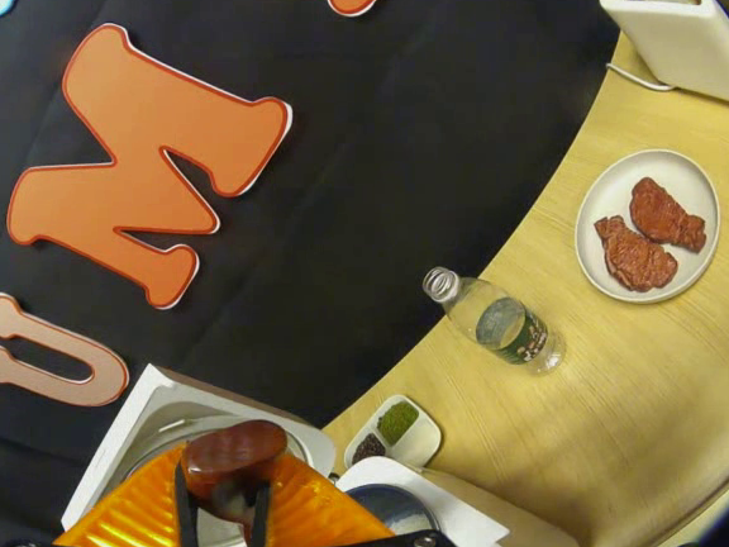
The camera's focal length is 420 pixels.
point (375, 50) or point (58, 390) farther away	point (58, 390)
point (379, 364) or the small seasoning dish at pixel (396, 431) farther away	point (379, 364)
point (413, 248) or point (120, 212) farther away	point (413, 248)
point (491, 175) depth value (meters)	0.586
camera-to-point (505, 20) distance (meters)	0.471
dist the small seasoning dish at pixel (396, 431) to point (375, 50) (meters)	0.598
